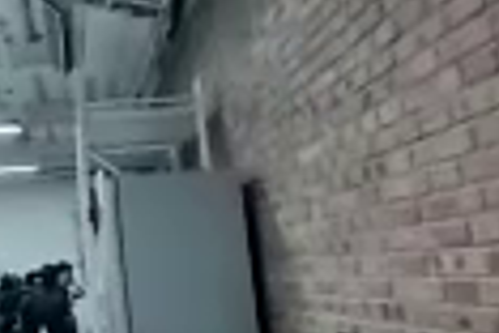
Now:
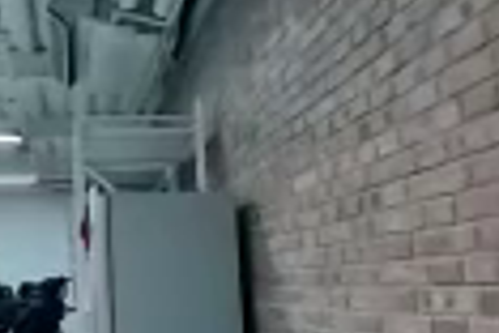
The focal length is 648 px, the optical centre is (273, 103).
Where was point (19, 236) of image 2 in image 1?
[25, 225]
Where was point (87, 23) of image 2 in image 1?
[81, 9]
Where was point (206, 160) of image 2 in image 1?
[209, 138]
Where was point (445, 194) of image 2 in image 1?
[450, 158]
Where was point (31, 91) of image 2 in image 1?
[29, 81]
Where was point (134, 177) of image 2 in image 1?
[137, 159]
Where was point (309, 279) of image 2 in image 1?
[318, 250]
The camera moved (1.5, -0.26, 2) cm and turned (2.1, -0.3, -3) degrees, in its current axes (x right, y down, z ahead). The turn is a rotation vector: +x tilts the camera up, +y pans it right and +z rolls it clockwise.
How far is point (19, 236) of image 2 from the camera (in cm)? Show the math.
In image 1: (25, 225)
Lens distortion: too large to triangulate
Depth by eye ≈ 365.0 cm
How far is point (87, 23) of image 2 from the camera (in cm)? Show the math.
In image 1: (81, 9)
Lens distortion: too large to triangulate
Depth by eye ≈ 335.0 cm
